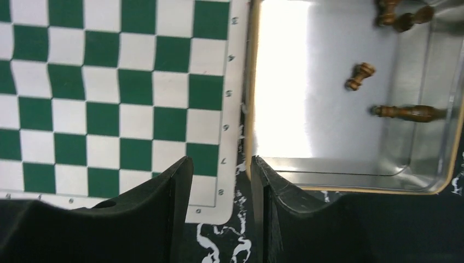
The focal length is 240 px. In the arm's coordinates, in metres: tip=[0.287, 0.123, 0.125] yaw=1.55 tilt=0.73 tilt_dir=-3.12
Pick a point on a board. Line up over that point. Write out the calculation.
Board: pixel (121, 68)
Going straight down, the gripper lands at: (227, 135)
Gap right in the picture ≈ -0.111 m
Gap up in the picture ≈ 0.072 m
Picture right, in the arm's axes = (cos(yaw), sin(yaw)) = (cos(1.55), sin(1.55)) = (0.021, 1.000)
Picture up, in the arm's axes = (-sin(yaw), cos(yaw)) = (-1.000, 0.021)
Move = gap right × picture right + gap up × picture up = -0.111 × (0.021, 1.000) + 0.072 × (-1.000, 0.021) = (-0.074, -0.109) m
Target = tip + move = (0.287, 0.123) + (-0.074, -0.109) = (0.213, 0.014) m
Length of the move = √((-0.074)² + (-0.109)²) = 0.132 m
Already lined up (within 0.02 m)? 0.132 ≥ 0.02, so no
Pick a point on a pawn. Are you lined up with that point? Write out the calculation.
Pawn: pixel (366, 69)
Going straight down, the gripper lands at: (227, 135)
Gap right in the picture ≈ 0.137 m
Gap up in the picture ≈ 0.067 m
Picture right, in the arm's axes = (cos(yaw), sin(yaw)) = (cos(1.55), sin(1.55)) = (0.021, 1.000)
Picture up, in the arm's axes = (-sin(yaw), cos(yaw)) = (-1.000, 0.021)
Move = gap right × picture right + gap up × picture up = 0.137 × (0.021, 1.000) + 0.067 × (-1.000, 0.021) = (-0.064, 0.138) m
Target = tip + move = (0.287, 0.123) + (-0.064, 0.138) = (0.223, 0.261) m
Length of the move = √((-0.064)² + 0.138²) = 0.152 m
Lined up (within 0.02 m)? 0.152 ≥ 0.02, so no
